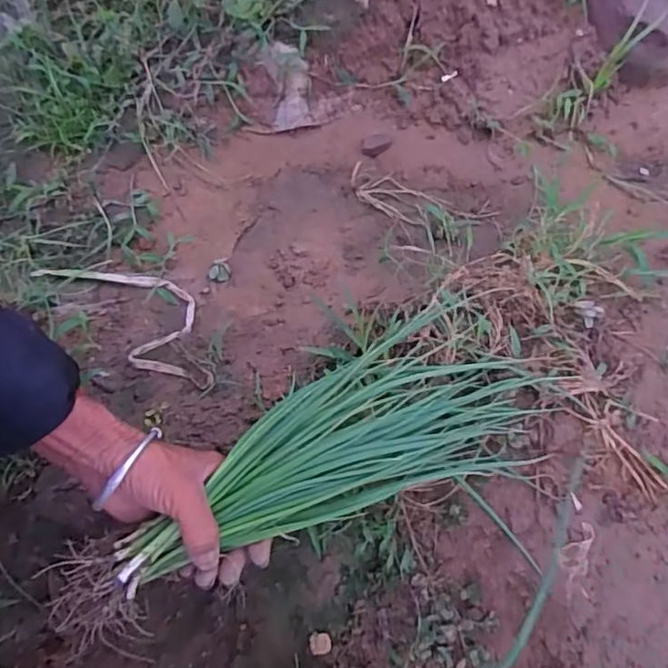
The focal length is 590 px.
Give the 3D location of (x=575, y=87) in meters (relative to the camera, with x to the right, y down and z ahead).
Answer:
(0.287, -0.294, 0.709)

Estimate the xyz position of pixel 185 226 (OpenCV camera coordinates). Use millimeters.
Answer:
(-169, -123, 671)

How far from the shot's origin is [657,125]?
0.750 m

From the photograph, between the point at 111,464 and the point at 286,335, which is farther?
the point at 286,335

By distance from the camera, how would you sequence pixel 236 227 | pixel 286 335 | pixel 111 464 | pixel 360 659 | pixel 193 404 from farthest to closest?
pixel 236 227, pixel 286 335, pixel 193 404, pixel 360 659, pixel 111 464

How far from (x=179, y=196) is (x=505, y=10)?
1.436ft

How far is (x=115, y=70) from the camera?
69.4cm

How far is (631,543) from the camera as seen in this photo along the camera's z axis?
0.471 metres

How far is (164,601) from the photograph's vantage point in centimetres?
49.2

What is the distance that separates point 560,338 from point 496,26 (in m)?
0.403

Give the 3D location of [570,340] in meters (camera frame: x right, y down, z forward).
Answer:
(0.210, 0.006, 0.529)

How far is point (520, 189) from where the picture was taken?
2.352 feet

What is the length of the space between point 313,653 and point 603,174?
61.3 cm

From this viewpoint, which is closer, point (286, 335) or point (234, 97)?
point (286, 335)

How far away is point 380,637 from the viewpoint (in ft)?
1.538

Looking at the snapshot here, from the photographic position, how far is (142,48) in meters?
0.692

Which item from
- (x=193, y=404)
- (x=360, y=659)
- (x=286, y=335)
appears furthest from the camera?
(x=286, y=335)

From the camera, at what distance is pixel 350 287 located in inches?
25.92

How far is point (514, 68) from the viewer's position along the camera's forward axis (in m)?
0.714

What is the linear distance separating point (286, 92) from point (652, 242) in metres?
0.453

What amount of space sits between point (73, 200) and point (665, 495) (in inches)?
25.58

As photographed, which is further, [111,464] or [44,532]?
[44,532]

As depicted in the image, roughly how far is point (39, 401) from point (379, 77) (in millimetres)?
546
